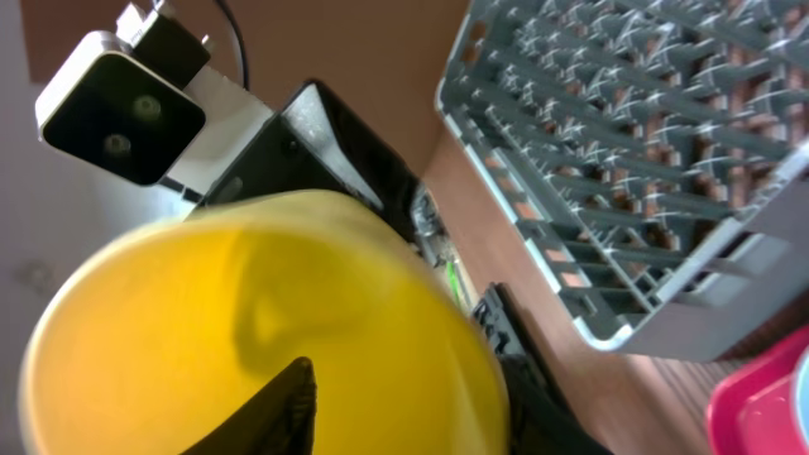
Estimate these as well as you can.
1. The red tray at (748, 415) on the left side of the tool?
No
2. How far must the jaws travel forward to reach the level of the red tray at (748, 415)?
Still 14 centimeters.
